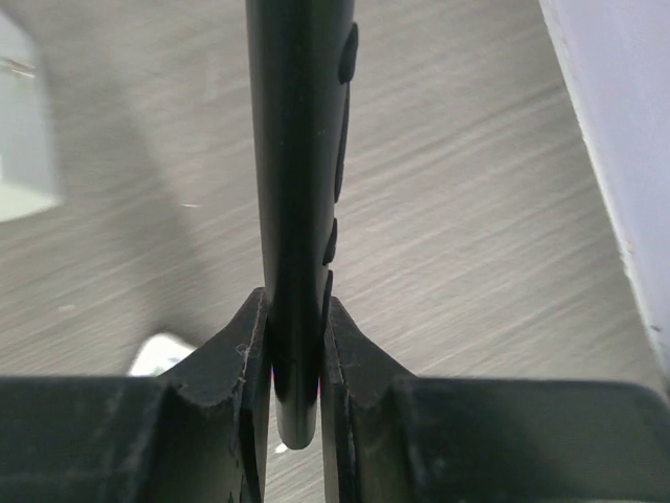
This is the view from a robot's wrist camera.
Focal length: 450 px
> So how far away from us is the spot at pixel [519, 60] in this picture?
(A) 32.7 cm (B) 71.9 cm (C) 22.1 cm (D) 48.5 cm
(A)
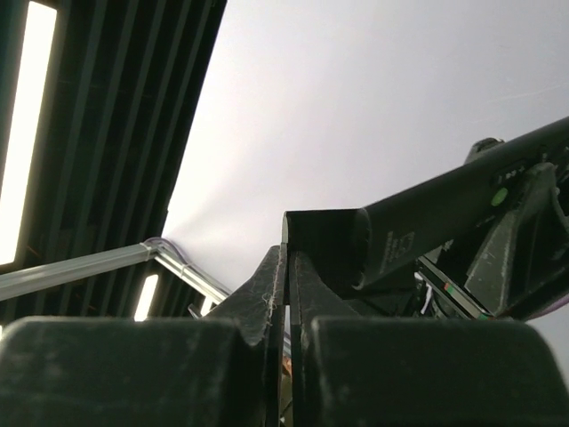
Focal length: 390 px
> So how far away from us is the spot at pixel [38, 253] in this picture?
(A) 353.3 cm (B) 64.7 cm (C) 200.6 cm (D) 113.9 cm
(C)
